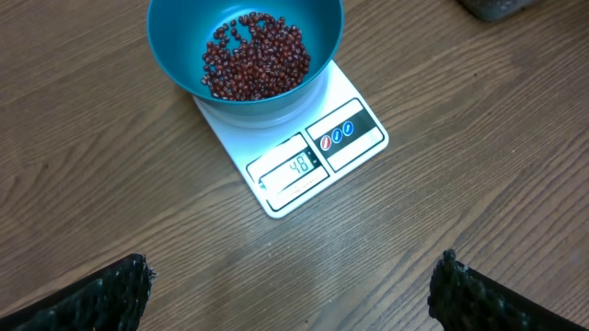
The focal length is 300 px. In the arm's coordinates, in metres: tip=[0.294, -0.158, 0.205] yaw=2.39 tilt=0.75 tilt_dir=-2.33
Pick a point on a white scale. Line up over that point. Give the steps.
White scale: at (295, 150)
Where the gripper would land: (291, 260)
Gap right in the image ~ 0.002 m
Gap up in the image ~ 0.110 m
Image right, in the arm's axes = (cos(yaw), sin(yaw)) = (cos(2.39), sin(2.39)) = (-0.731, 0.683)
Image up, in the arm's axes = (-sin(yaw), cos(yaw)) = (-0.683, -0.731)
Move = gap right * image right + gap up * image up = 0.002 * (-0.731, 0.683) + 0.110 * (-0.683, -0.731) = (-0.077, -0.079) m
Goal = tip + move = (0.294, -0.158) + (-0.077, -0.079) = (0.217, -0.237) m
Length of the move = sqrt((-0.077)**2 + (-0.079)**2) = 0.110 m
Already lined up (within 0.02 m)? 0.110 >= 0.02, so no
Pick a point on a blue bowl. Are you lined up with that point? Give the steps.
Blue bowl: at (185, 21)
Where the gripper would land: (291, 260)
Gap right in the image ~ -0.108 m
Gap up in the image ~ 0.224 m
Image right, in the arm's axes = (cos(yaw), sin(yaw)) = (cos(2.39), sin(2.39)) = (-0.731, 0.683)
Image up, in the arm's axes = (-sin(yaw), cos(yaw)) = (-0.683, -0.731)
Move = gap right * image right + gap up * image up = -0.108 * (-0.731, 0.683) + 0.224 * (-0.683, -0.731) = (-0.074, -0.238) m
Goal = tip + move = (0.294, -0.158) + (-0.074, -0.238) = (0.220, -0.396) m
Length of the move = sqrt((-0.074)**2 + (-0.238)**2) = 0.249 m
Lined up (within 0.02 m)? 0.249 >= 0.02, so no
